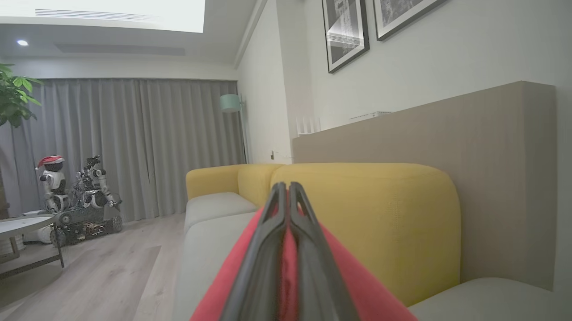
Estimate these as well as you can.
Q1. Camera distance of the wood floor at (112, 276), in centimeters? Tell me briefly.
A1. From the lens, the wood floor at (112, 276) is about 150.1 cm away.

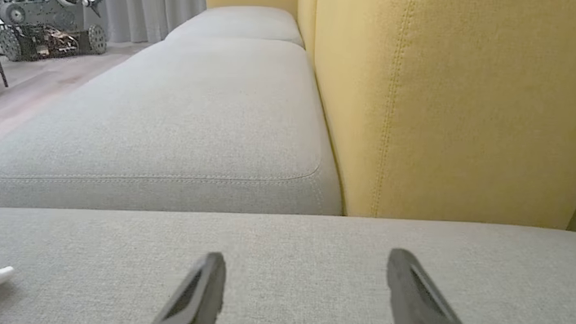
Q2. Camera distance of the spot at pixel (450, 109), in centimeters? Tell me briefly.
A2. From the lens, the spot at pixel (450, 109) is about 46.7 cm away.

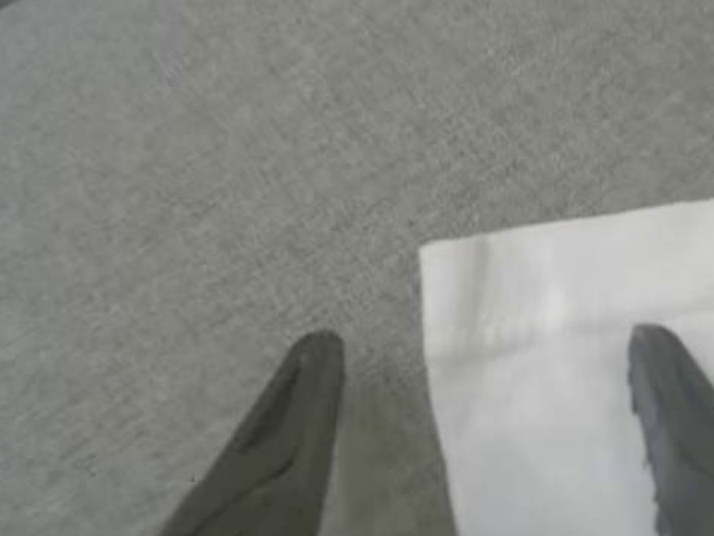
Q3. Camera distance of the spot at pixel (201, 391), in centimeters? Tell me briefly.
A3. From the lens, the spot at pixel (201, 391) is about 11.5 cm away.

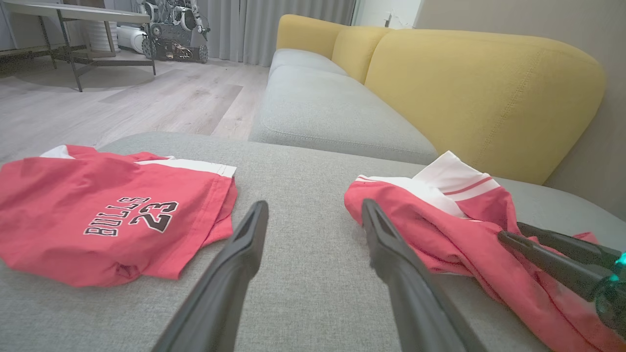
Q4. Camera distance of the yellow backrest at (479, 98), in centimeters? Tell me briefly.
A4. From the lens, the yellow backrest at (479, 98) is about 64.8 cm away.

